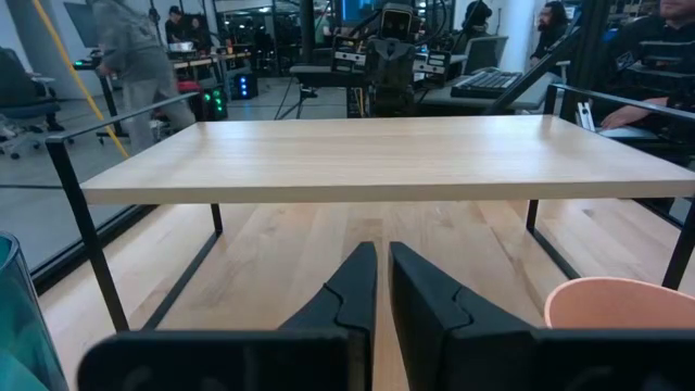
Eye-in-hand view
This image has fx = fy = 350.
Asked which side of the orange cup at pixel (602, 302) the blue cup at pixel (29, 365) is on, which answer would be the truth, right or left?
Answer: left
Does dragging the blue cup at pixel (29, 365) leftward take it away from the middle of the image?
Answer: yes
